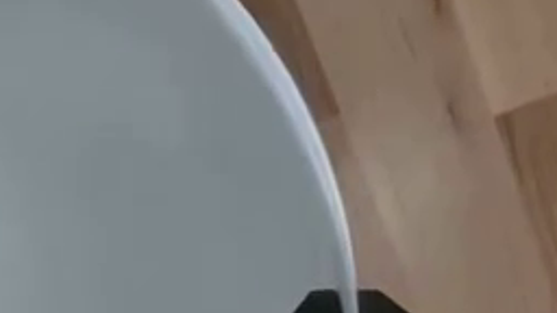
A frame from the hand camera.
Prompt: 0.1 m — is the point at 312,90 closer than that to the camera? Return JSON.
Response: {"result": false}

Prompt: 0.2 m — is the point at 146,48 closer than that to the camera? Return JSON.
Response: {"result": true}

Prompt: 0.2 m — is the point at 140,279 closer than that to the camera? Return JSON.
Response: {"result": true}

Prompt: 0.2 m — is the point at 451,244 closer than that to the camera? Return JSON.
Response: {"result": false}

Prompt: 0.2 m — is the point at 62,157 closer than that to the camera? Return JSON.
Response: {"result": true}

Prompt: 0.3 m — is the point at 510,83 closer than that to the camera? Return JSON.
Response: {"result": true}

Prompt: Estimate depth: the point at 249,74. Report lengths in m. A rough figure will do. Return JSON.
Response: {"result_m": 0.10}

